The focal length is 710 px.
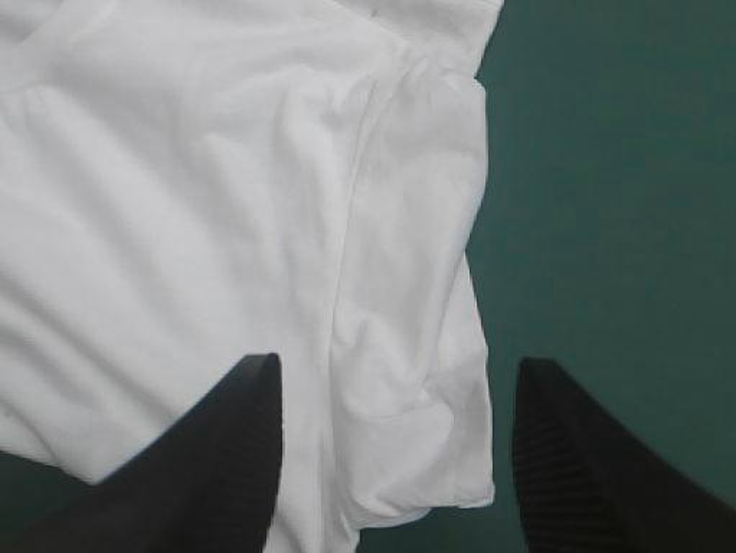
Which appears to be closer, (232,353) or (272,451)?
(272,451)

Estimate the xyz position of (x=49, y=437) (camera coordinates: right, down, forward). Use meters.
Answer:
(-0.155, 0.078, 0.362)

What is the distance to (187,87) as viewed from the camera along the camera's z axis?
0.37m

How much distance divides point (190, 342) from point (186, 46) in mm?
154

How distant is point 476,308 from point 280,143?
133mm

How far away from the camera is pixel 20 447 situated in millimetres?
366

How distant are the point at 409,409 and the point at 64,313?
177 mm

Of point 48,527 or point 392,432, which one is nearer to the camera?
point 48,527

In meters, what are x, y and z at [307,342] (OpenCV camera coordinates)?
(-0.030, 0.033, 0.361)

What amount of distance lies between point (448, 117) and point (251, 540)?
0.29 metres

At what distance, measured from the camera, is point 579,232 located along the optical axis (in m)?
0.36

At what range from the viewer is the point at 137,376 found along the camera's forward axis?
0.36 meters

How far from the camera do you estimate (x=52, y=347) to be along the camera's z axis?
1.184ft

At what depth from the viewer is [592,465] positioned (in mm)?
86

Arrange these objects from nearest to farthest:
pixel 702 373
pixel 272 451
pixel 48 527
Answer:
1. pixel 48 527
2. pixel 272 451
3. pixel 702 373

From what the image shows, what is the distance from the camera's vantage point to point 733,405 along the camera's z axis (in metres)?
0.34

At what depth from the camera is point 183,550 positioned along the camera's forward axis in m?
0.07

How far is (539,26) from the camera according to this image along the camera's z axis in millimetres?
369

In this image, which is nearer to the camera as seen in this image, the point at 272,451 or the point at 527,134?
the point at 272,451

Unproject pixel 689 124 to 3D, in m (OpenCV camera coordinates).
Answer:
(0.165, -0.078, 0.359)

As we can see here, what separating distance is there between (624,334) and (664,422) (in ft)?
0.15

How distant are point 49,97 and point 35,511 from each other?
0.21 metres

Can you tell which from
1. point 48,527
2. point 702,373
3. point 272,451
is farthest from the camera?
point 702,373
